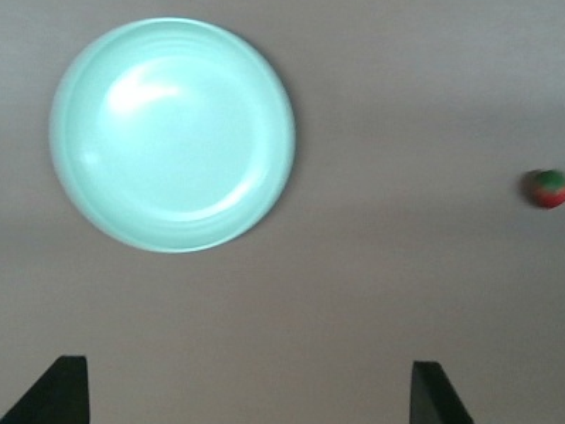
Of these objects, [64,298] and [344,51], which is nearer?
[344,51]

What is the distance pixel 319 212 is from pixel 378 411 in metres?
0.213

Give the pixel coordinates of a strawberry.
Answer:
[547,189]

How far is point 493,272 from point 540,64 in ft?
0.643

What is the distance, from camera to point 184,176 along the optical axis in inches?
19.18

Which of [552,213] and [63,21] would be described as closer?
[63,21]

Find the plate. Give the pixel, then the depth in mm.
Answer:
(173, 135), 479 mm

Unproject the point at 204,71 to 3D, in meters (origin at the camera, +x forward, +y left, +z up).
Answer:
(0.466, 0.067, 0.121)

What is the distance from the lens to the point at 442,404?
12.6 centimetres

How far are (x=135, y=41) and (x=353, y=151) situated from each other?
211 mm

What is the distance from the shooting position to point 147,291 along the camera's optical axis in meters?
0.520

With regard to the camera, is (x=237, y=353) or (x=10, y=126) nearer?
(x=10, y=126)

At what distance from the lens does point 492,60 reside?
47.8 centimetres

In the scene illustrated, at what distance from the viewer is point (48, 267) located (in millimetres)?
513

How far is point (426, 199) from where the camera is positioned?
1.656 ft

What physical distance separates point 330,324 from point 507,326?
173 mm

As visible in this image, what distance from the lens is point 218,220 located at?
0.490m

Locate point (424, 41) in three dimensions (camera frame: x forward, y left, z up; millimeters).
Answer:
(473, -124, 149)

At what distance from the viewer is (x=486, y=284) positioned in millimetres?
525
